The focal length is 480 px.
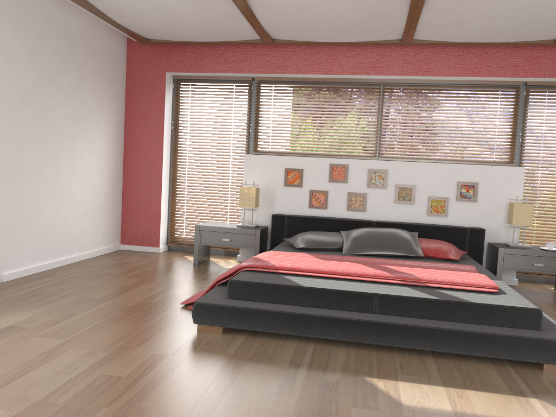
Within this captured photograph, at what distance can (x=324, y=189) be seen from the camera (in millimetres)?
5194

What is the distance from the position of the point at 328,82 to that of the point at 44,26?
2.89 metres

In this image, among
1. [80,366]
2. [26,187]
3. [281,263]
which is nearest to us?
[80,366]

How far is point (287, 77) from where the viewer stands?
545 centimetres

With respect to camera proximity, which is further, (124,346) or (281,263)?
(281,263)

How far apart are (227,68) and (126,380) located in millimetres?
3980

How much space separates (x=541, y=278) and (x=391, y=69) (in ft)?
8.97

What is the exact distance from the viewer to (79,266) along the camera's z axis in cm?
466

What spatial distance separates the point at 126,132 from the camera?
5685 millimetres

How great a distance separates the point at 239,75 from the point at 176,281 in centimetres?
253

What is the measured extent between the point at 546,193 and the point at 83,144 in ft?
15.8

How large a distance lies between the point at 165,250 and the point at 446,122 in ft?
11.6

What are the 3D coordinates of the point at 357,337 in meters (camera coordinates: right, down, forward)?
(0.46, 0.74, 2.76)

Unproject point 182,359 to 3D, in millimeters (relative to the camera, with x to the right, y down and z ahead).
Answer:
(-498, 786, 2503)

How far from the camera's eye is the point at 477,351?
2.64 meters

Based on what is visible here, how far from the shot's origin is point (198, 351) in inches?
103

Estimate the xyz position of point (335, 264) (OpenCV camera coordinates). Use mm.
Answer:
(420, 408, 3494)

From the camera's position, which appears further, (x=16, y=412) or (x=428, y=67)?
(x=428, y=67)

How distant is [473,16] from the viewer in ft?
12.6

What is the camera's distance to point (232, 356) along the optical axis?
258 cm

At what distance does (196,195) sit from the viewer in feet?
18.8

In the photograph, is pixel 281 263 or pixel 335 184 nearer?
pixel 281 263

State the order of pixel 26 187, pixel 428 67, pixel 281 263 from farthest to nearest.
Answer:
pixel 428 67
pixel 26 187
pixel 281 263
